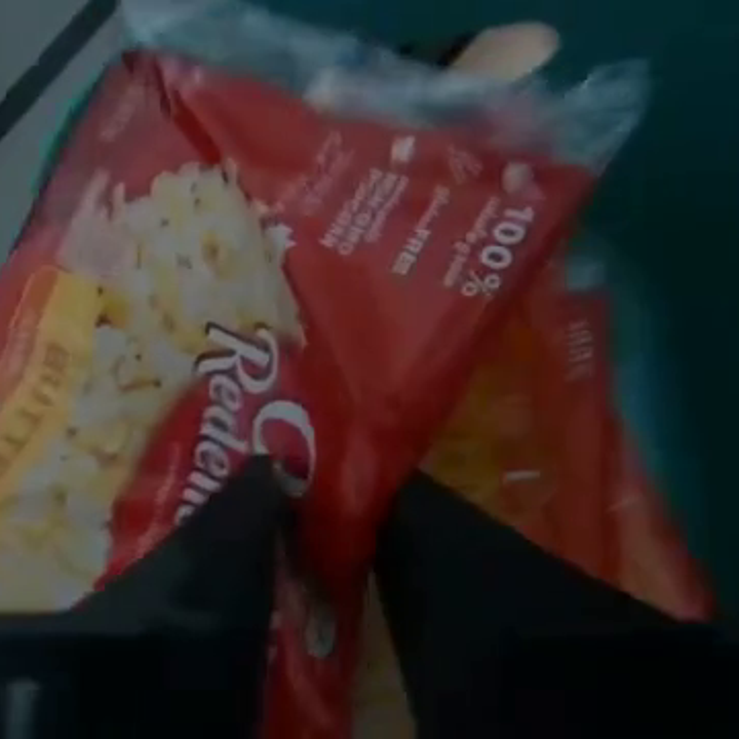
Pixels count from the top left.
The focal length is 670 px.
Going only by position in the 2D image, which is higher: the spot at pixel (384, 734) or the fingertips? the fingertips
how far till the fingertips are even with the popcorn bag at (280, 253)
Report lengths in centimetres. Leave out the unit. 2.1
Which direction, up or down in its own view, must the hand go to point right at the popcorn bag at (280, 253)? up
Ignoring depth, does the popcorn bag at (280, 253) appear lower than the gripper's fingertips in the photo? no
